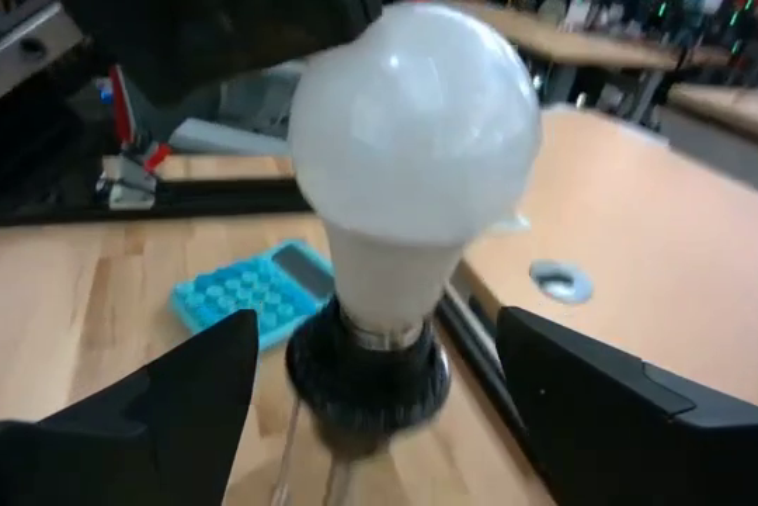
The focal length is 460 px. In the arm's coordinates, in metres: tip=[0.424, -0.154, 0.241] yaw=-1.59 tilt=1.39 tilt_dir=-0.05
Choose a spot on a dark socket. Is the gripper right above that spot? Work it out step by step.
Dark socket: at (368, 368)
Going straight down, the gripper lands at: (389, 331)
Gap right in the picture ≈ 0.002 m
Gap up in the picture ≈ 0.017 m, after correcting for the viewing angle (in raw pixels, the point is below the landing spot)
Picture right, in the arm's axes = (cos(yaw), sin(yaw)) = (cos(-1.59), sin(-1.59)) = (-0.019, -1.000)
Picture up, in the arm's axes = (-sin(yaw), cos(yaw)) = (1.000, -0.019)
Move = gap right × picture right + gap up × picture up = 0.002 × (-0.019, -1.000) + 0.017 × (1.000, -0.019) = (0.017, -0.002) m
Target = tip + move = (0.424, -0.154) + (0.017, -0.002) = (0.441, -0.156) m
Length of the move = √(0.017² + (-0.002)²) = 0.017 m
Lined up (within 0.02 m)? 0.017 < 0.02, so yes
